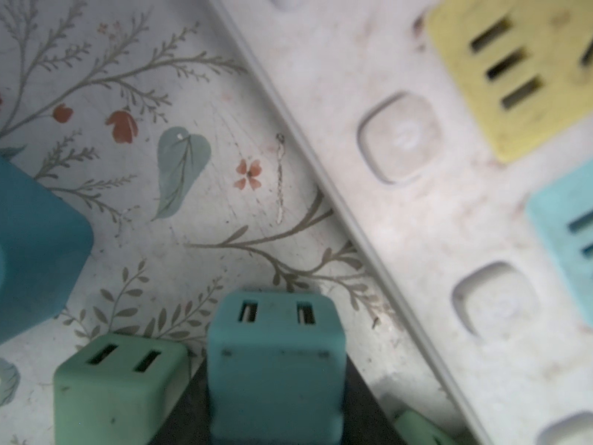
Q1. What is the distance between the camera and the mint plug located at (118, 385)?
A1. 7.6 cm.

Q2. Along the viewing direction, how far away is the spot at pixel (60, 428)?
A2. 7.8 cm.

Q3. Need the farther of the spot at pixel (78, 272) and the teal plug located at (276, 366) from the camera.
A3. The spot at pixel (78, 272).

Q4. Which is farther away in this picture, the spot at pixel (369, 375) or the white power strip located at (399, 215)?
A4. The spot at pixel (369, 375).

